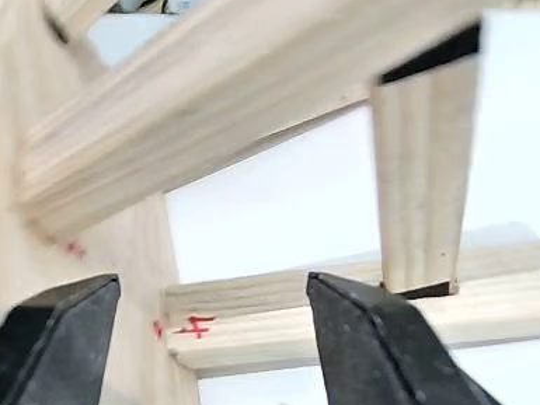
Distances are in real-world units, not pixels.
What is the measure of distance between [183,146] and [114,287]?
0.034m

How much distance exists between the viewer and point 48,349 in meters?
0.059

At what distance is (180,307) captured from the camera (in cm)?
19.3

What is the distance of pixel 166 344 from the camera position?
6.92 inches

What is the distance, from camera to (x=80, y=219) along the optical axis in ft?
0.346

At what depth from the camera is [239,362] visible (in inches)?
7.17

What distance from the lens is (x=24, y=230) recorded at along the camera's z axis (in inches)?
3.91

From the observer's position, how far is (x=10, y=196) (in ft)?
0.330

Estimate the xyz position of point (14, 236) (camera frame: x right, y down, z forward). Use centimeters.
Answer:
(-6.1, 0.8, 9.5)

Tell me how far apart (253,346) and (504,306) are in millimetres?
103

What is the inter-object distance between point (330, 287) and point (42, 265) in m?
0.070

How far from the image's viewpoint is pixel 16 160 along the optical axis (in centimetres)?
11.1

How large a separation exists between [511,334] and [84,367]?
6.91 inches

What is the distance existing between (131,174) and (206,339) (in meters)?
0.104

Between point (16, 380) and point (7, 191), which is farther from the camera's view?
point (7, 191)

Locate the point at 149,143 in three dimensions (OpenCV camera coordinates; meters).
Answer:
(-0.026, -0.013, 0.093)

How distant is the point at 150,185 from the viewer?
100 millimetres

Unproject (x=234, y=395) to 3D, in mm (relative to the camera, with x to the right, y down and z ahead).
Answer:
(-16, 89, 187)

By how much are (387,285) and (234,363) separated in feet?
0.241
